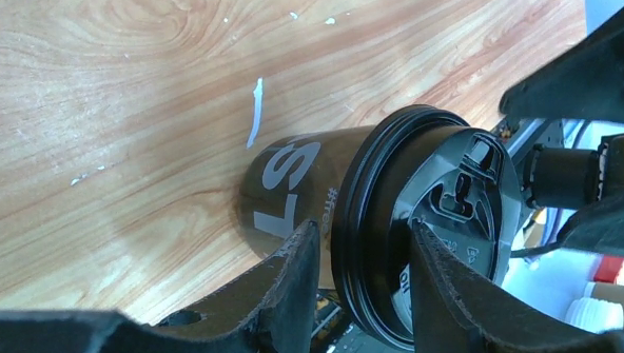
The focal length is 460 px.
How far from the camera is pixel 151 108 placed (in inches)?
7.41

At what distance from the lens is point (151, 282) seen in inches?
7.66

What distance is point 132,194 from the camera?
0.19 metres

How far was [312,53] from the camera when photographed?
24.4 centimetres

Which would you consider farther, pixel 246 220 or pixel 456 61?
pixel 456 61

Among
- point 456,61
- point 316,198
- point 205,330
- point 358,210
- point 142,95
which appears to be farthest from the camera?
point 456,61

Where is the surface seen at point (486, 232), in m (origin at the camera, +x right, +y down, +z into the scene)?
(0.066, 0.021, 0.166)

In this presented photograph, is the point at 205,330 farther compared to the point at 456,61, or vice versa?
the point at 456,61

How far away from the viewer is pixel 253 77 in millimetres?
220

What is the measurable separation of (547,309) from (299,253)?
55.5cm

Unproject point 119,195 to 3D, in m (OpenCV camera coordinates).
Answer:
(-0.073, 0.007, 0.183)

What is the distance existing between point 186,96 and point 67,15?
0.05 m

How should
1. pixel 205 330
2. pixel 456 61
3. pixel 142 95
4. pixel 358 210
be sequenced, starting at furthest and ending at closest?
pixel 456 61 → pixel 142 95 → pixel 358 210 → pixel 205 330

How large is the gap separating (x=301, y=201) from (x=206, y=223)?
0.06 m

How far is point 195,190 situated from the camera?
20.5 centimetres

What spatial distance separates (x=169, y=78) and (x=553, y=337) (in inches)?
6.75

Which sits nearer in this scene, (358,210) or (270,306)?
(270,306)

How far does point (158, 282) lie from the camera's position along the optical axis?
0.646ft

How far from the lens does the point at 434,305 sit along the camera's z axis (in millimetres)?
88

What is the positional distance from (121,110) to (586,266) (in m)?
0.72

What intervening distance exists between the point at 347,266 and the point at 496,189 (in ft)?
0.22

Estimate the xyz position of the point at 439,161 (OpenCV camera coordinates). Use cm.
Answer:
(4.1, -0.5, 14.5)

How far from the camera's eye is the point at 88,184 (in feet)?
0.57
